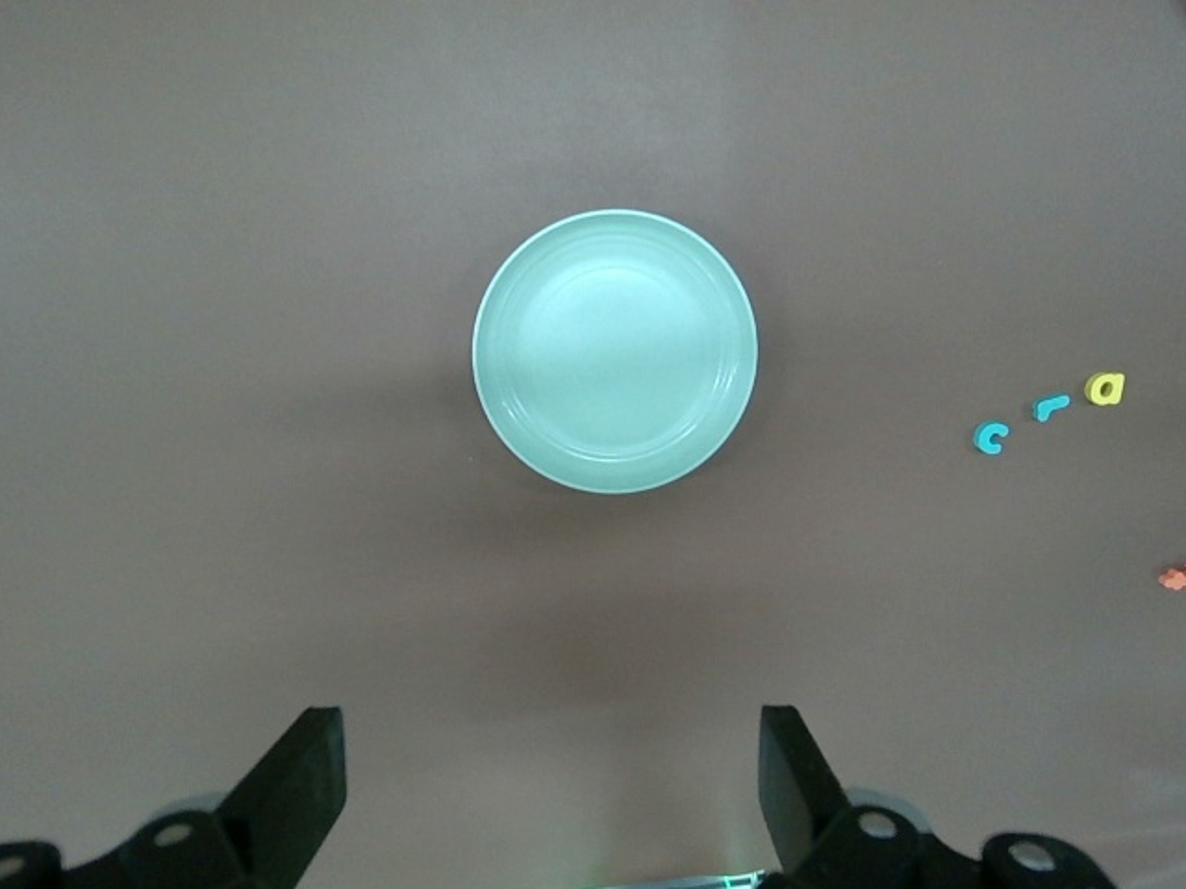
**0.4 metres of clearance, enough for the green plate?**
yes

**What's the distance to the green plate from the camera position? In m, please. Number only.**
0.514

